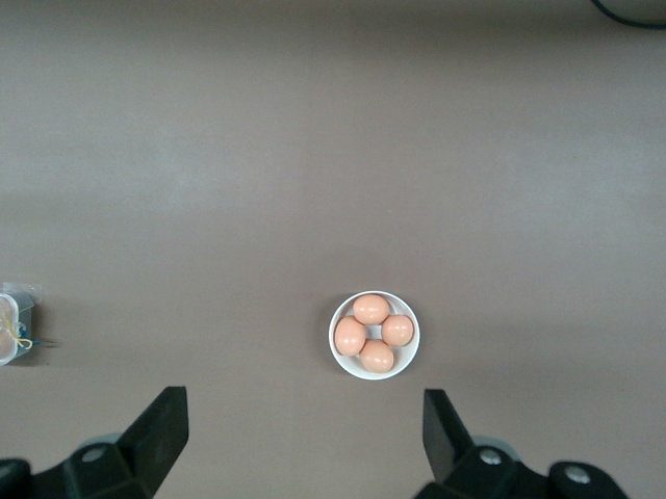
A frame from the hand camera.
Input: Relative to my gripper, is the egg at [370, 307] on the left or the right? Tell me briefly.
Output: The egg at [370, 307] lies to the gripper's right.
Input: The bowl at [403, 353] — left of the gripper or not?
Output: nope
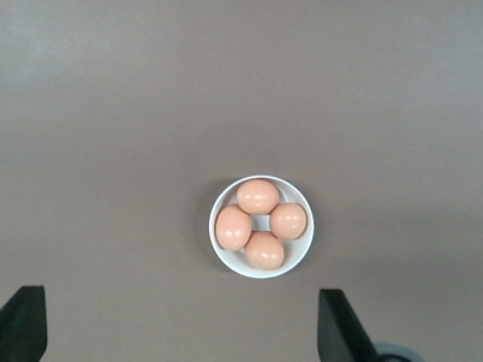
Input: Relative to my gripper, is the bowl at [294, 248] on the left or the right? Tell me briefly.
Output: The bowl lies to the gripper's right.
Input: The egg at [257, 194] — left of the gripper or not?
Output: nope
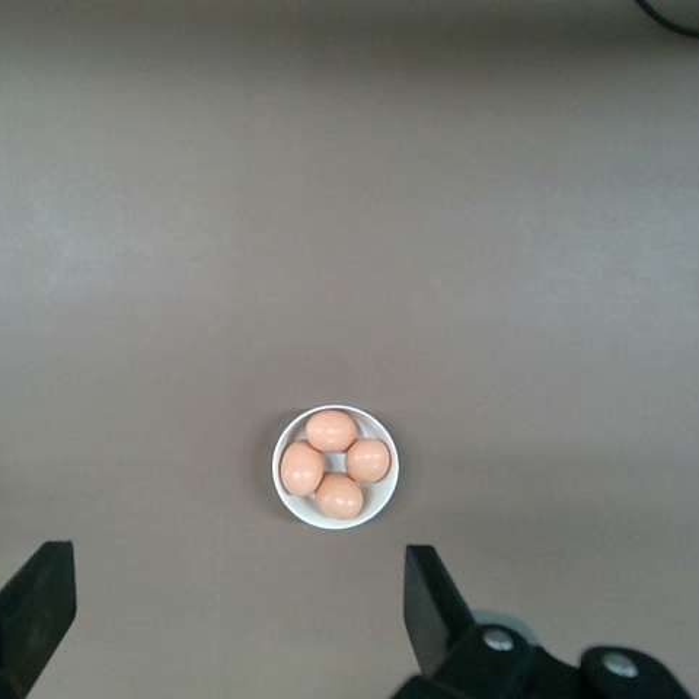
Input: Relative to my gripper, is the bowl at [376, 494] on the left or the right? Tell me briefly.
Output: The bowl lies to the gripper's right.
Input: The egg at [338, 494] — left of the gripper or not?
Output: nope
